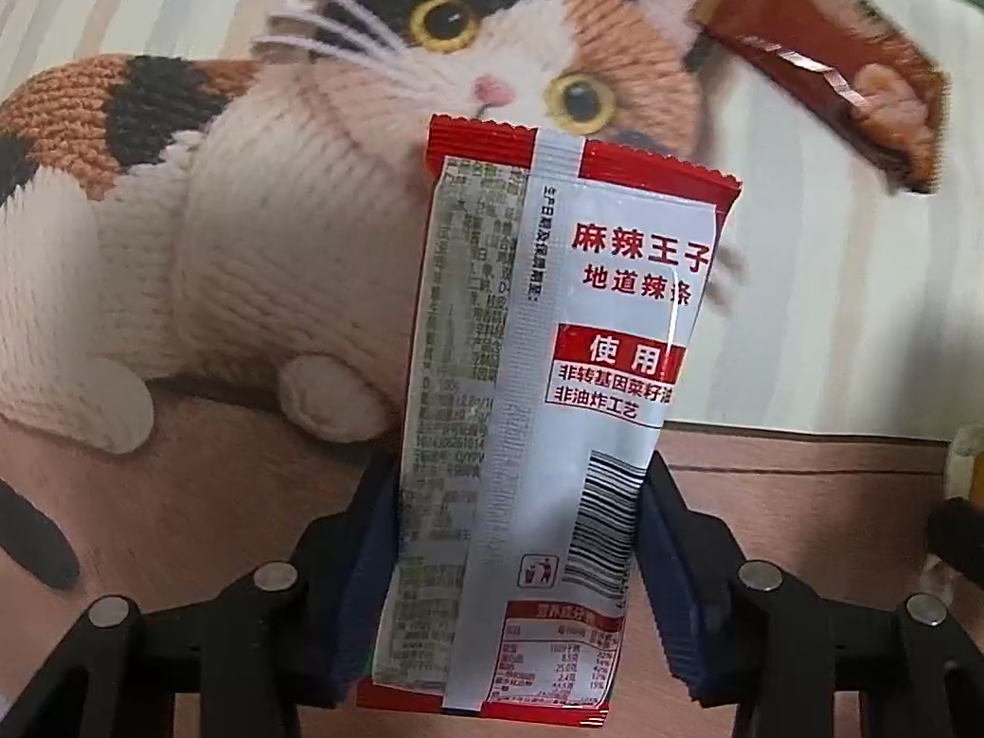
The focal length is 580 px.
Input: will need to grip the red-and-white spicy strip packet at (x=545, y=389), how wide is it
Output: Close to 4.6 cm.
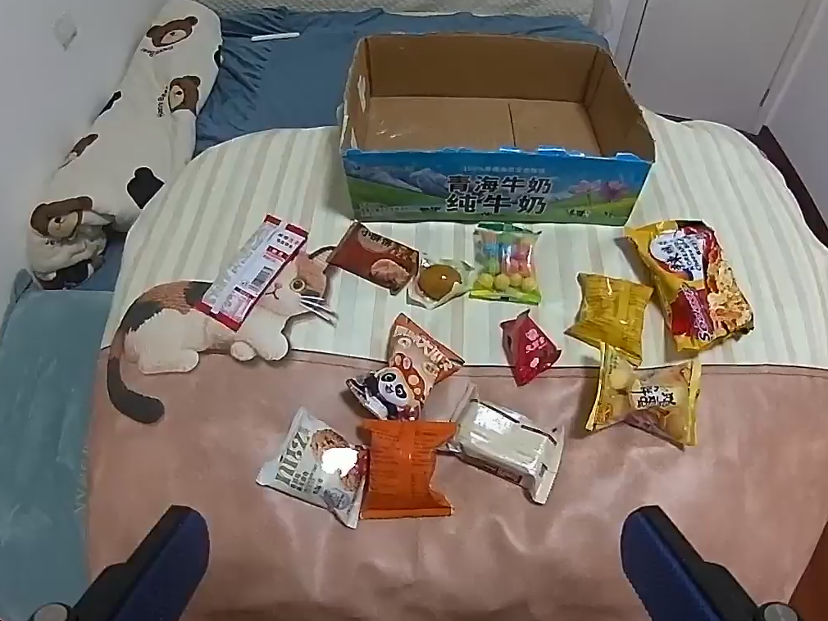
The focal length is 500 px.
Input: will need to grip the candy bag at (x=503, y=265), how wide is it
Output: Close to 6.6 cm.
